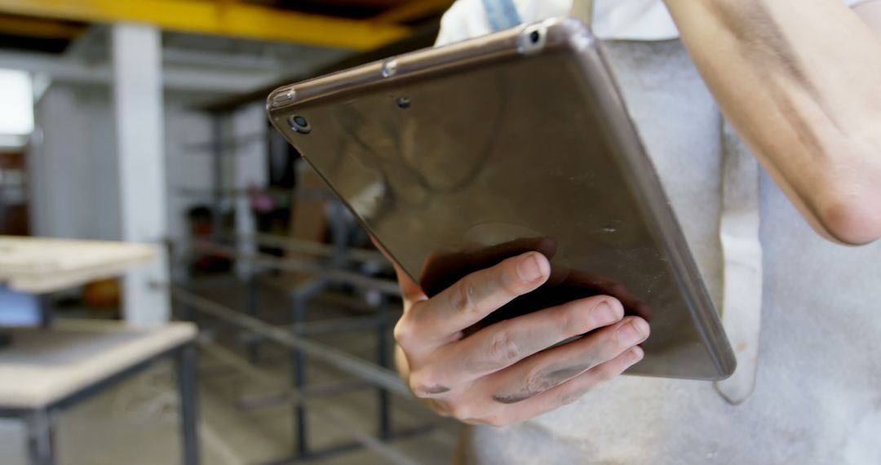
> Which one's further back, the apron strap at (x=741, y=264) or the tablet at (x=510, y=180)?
The apron strap.
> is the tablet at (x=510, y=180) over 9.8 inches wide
No.
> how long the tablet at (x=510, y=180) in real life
25.2 centimetres.
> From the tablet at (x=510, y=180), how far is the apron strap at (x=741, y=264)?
22.9 centimetres.
